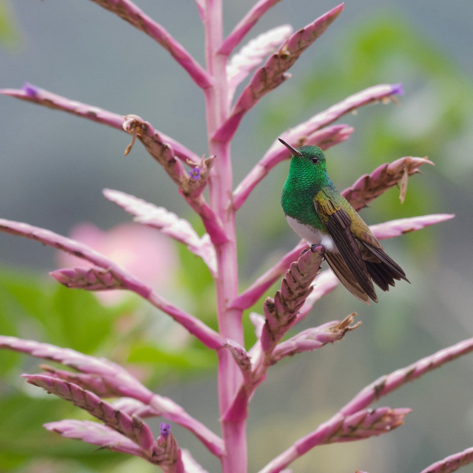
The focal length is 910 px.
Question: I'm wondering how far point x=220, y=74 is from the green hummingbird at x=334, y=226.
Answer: Around 10.5 cm.

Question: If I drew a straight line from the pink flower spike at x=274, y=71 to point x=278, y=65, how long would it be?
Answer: 0.5 cm or so.

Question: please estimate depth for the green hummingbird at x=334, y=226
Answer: The depth is 38.1 cm.

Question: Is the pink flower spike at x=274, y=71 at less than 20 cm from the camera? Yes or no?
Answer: no

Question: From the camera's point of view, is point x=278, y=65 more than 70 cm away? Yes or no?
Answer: no

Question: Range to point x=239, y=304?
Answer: About 41.0 cm.

